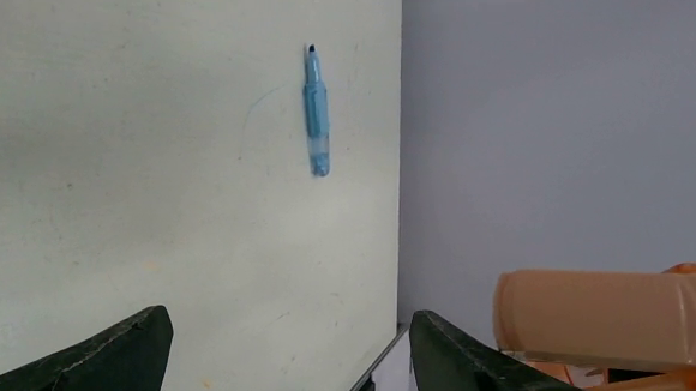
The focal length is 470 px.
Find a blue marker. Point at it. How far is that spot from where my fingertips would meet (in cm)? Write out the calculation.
Where the fingertips would meet: pixel (288, 318), depth ≈ 14.9 cm
Blue marker: pixel (316, 94), depth ≈ 41.9 cm
Ahead = object depth − fingertip depth = 41.9 − 14.9 = 27.0 cm
Right of the fingertips ≈ 1.5 cm
Down from the fingertips ≈ -17.0 cm
Distance = √(ahead² + right² + down²) = √(27.0² + 1.5² + (-17.0)²) = 31.9 cm
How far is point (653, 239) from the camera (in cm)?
62.2
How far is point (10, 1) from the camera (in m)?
0.195
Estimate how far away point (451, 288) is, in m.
0.762
